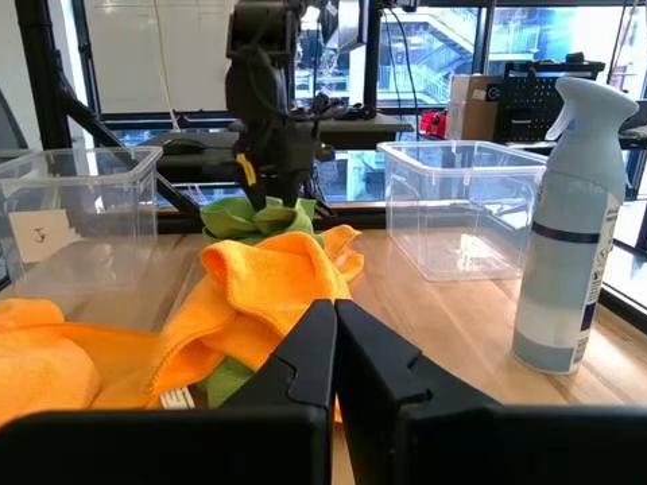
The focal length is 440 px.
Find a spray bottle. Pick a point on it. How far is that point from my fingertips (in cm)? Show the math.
Where the fingertips would meet: pixel (339, 318), depth ≈ 10.9 cm
Spray bottle: pixel (580, 194), depth ≈ 33.0 cm
Forward = object depth − fingertip depth = 33.0 − 10.9 = 22.1 cm
Right of the fingertips ≈ 20.4 cm
Down from the fingertips ≈ -5.6 cm
Straight-line distance = √(forward² + right² + down²) = √(22.1² + 20.4² + (-5.6)²) = 30.6 cm
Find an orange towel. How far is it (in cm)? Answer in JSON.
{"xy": [14, 364], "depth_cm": 29.7}
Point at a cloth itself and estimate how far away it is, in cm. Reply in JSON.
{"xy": [232, 221], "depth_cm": 56.7}
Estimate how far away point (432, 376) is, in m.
0.067
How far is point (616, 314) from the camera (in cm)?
48.3
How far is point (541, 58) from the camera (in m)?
2.302
